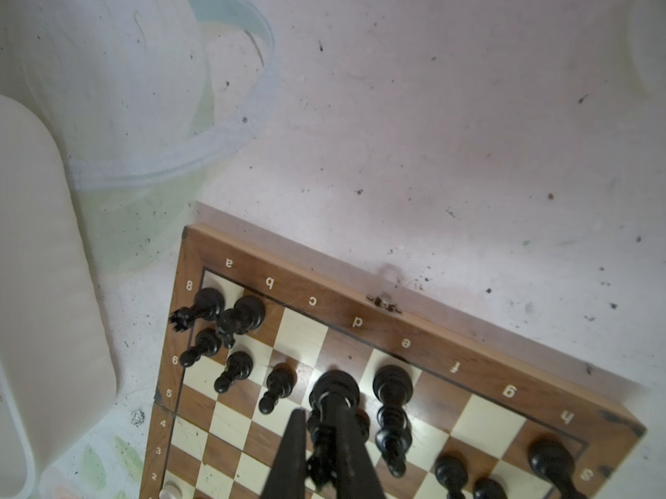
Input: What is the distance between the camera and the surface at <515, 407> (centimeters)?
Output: Its depth is about 13 cm.
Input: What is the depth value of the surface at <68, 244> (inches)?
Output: About 7 in.
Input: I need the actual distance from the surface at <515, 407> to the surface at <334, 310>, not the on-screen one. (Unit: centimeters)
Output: Straight line: 10 cm.
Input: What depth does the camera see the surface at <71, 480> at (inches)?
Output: Approximately 10 in.
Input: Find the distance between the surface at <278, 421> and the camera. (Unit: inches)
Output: I'd estimate 6 in.
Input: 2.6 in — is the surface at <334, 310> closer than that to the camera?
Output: no
